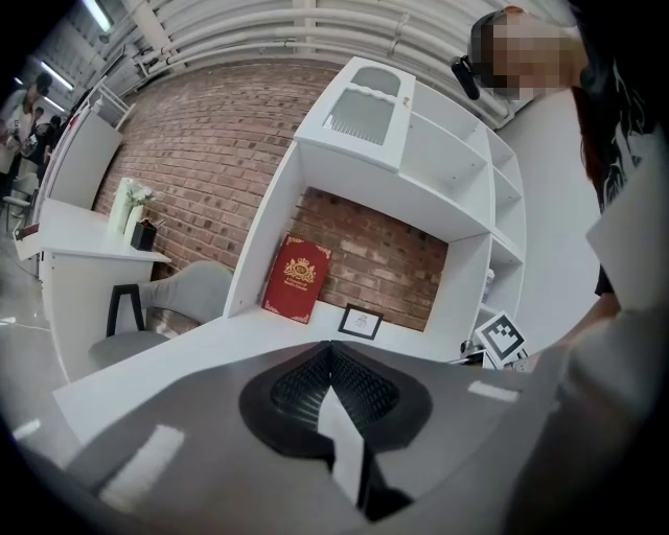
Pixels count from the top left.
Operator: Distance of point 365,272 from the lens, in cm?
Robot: 68.3 cm
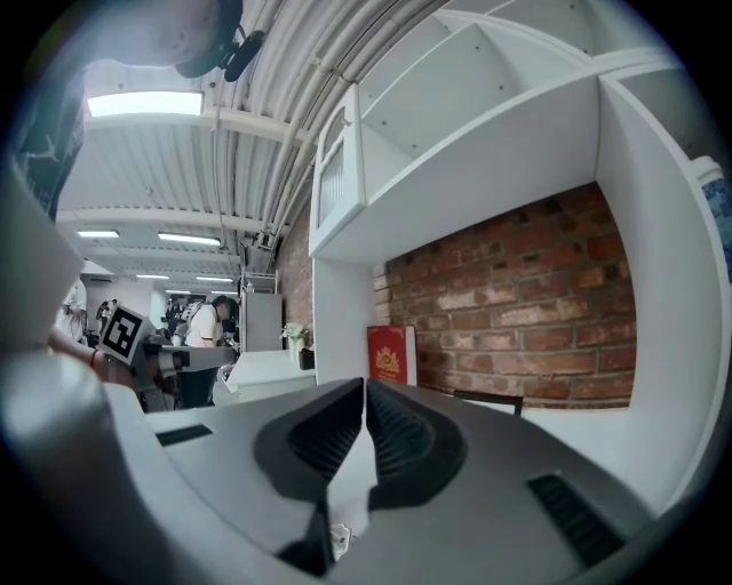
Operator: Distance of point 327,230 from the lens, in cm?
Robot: 41.5 cm
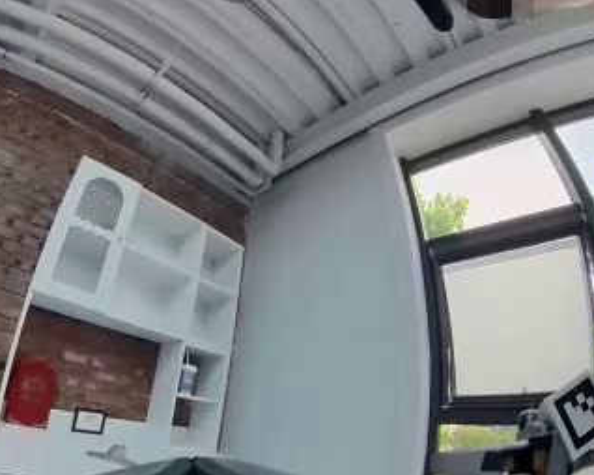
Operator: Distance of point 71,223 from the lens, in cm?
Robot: 87.8 cm
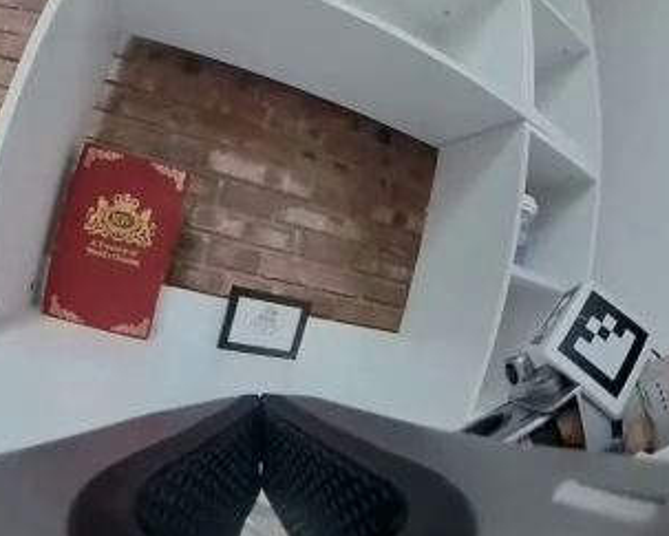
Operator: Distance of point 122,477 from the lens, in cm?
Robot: 5.1 cm
